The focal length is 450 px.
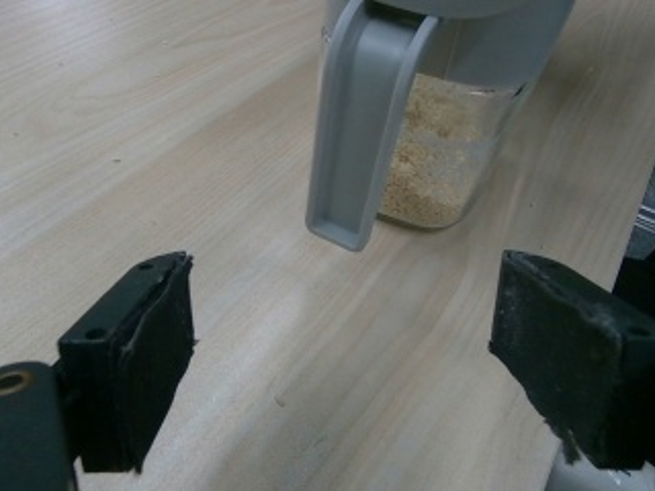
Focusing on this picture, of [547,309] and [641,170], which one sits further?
[641,170]

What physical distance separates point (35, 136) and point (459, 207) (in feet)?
0.649

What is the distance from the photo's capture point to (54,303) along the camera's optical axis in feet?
0.499

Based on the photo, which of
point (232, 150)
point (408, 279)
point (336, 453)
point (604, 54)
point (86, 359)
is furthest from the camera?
point (604, 54)

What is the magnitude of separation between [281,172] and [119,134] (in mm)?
83

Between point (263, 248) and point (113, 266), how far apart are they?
0.186ft

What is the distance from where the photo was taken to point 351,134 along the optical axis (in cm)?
12.5

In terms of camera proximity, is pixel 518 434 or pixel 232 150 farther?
pixel 232 150

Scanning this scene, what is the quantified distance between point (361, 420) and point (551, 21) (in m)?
0.129

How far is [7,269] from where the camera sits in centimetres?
15.9

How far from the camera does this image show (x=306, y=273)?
0.170 metres

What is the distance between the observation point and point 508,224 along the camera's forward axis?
19.6 cm

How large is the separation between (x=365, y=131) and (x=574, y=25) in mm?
299

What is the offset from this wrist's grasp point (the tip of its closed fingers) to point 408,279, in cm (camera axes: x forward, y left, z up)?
(5.9, -2.6, -0.5)

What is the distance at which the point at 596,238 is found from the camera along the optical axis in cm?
19.5

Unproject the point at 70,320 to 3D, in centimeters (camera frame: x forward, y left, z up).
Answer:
(14.9, 8.9, -2.6)

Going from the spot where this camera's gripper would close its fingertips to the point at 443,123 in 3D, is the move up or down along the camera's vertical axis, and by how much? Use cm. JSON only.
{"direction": "up", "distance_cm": 4.7}

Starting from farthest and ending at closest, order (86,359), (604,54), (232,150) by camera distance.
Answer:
(604,54), (232,150), (86,359)

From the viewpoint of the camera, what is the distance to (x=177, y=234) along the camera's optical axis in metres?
0.177

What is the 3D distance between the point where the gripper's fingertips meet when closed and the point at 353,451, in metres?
0.056

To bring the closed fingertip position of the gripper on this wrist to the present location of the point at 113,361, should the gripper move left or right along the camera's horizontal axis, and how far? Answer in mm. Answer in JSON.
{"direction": "left", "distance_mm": 36}

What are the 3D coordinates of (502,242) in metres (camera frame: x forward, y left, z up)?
(0.189, -0.073, 0.001)

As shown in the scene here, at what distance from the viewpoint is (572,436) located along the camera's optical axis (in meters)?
0.076

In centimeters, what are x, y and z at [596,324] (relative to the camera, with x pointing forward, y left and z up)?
(7.0, -4.2, -1.2)

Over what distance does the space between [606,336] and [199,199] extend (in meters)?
0.159

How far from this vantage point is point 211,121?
223 mm

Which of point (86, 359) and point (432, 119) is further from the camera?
point (432, 119)
